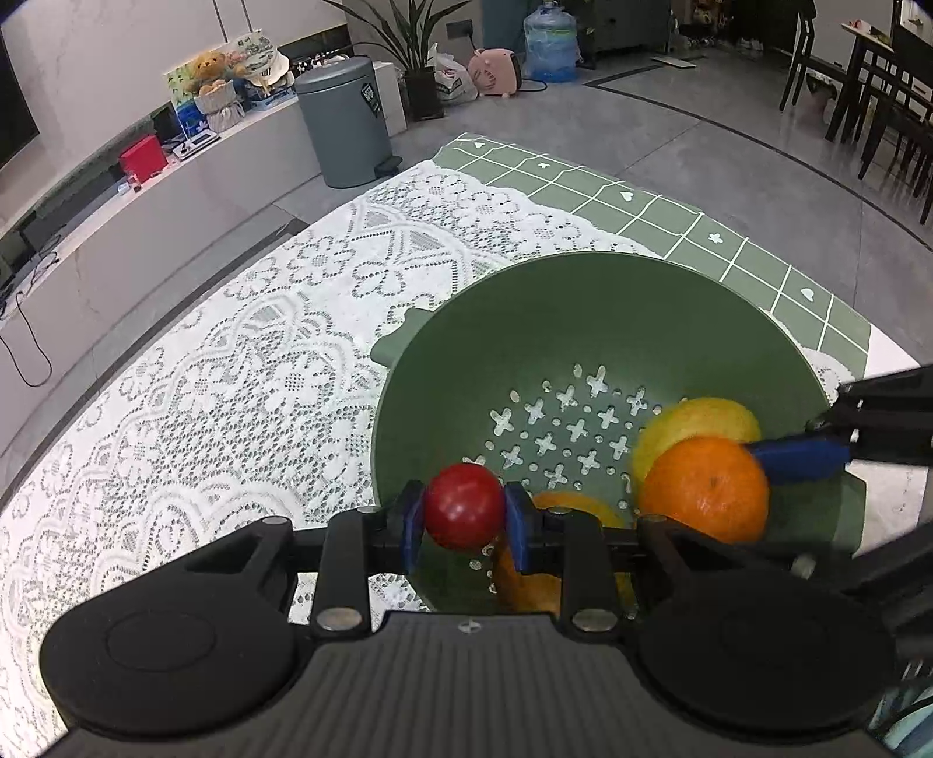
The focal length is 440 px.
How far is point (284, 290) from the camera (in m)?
0.349
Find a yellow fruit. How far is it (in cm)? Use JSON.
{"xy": [704, 417], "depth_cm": 17.0}
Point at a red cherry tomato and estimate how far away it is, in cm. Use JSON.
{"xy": [465, 501], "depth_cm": 13.7}
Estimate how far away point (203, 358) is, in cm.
31.4
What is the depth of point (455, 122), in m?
1.520
